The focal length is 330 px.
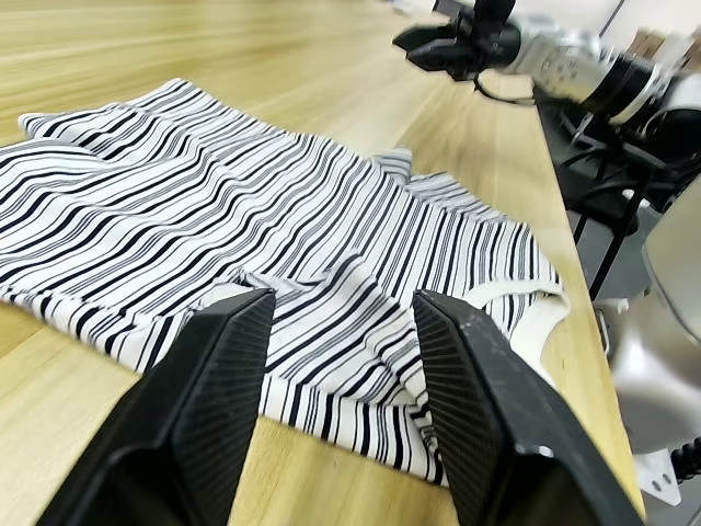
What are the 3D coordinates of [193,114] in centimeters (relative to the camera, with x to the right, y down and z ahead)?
(-15.7, -16.4, 32.6)

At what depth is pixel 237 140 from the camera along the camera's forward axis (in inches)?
12.32

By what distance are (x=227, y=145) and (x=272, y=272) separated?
16.1 cm

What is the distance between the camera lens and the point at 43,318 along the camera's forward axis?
0.155 metres

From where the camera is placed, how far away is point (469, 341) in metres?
0.066

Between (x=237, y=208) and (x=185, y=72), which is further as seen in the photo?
(x=185, y=72)

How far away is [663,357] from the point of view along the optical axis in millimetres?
245

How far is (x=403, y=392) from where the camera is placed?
17.8 cm

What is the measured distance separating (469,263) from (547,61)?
263 mm

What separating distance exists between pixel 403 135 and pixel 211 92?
247mm

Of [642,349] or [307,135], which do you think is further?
[307,135]

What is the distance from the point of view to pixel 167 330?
0.161 m

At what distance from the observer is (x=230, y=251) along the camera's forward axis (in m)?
0.212

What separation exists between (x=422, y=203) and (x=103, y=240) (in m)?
0.262

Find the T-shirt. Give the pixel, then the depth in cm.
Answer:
(273, 208), 26.0 cm

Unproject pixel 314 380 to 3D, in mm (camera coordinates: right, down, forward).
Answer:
(-20, 50, 169)

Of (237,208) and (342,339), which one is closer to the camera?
(342,339)

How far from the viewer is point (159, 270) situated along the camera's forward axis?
0.606 ft
